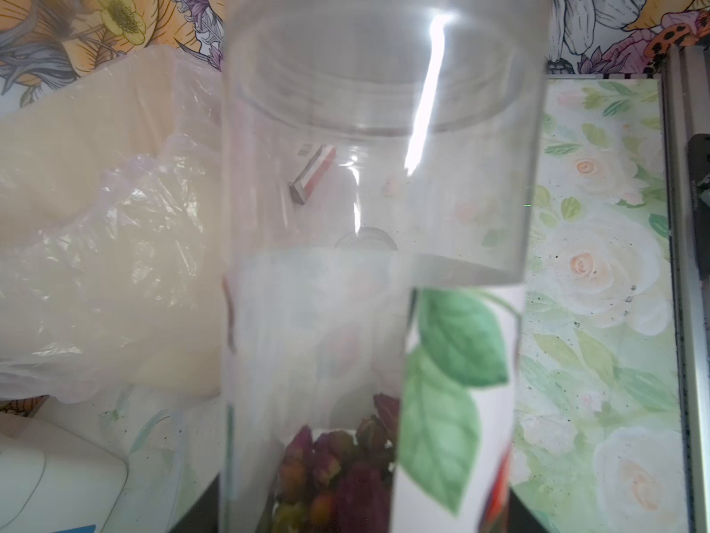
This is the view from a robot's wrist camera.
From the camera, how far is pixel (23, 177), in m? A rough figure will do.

Maybe 0.28 m.

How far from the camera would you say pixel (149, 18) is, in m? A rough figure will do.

0.48 m.

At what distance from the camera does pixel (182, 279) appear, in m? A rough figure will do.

0.17 m, roughly.

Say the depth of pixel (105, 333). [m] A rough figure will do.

It's roughly 0.18 m from the lens.

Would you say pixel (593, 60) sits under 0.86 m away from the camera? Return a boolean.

True

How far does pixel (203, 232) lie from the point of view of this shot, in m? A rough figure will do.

It's about 0.17 m away.

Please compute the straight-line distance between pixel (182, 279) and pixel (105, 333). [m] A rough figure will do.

Looks like 0.06 m.

